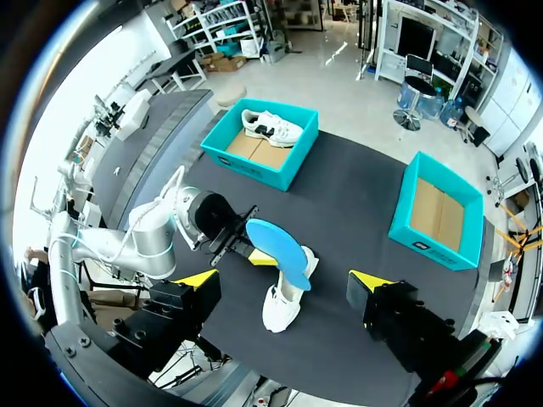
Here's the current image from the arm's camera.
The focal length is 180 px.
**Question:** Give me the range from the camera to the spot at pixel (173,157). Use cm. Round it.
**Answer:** That's 105 cm.

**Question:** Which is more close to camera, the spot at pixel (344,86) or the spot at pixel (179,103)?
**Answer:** Pretty sure it's the spot at pixel (179,103).

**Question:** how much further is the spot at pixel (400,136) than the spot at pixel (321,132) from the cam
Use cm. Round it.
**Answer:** Looks like 83 cm.

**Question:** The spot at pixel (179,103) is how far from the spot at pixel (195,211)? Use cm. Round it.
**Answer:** I'd say 139 cm.

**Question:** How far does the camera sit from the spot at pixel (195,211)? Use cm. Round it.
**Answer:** It's 25 cm away.

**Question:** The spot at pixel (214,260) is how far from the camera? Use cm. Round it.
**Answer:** Depth: 28 cm.

